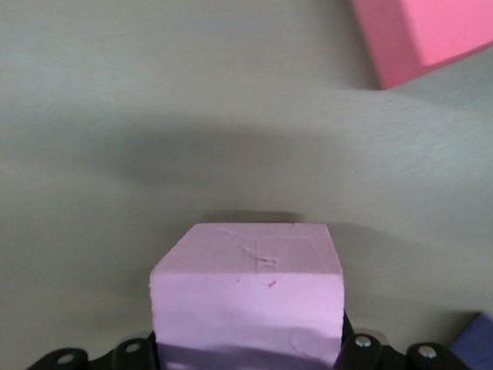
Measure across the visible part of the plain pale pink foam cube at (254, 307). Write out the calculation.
Actual size ≈ 6.2 cm
Endpoints: (153, 307), (343, 307)
Apparent size = 343 − 153 = 190 px
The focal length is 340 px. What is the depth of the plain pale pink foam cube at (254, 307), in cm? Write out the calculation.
Depth = focal length × actual size ÷ apparent size = 340 × 6.2 ÷ 190 = 11.1 cm
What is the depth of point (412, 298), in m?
0.195
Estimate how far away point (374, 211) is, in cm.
19.0
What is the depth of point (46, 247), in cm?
20.4
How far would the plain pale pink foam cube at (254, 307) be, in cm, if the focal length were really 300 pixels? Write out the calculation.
Depth = focal length × actual size ÷ apparent size = 300 × 6.2 ÷ 190 = 9.8 cm
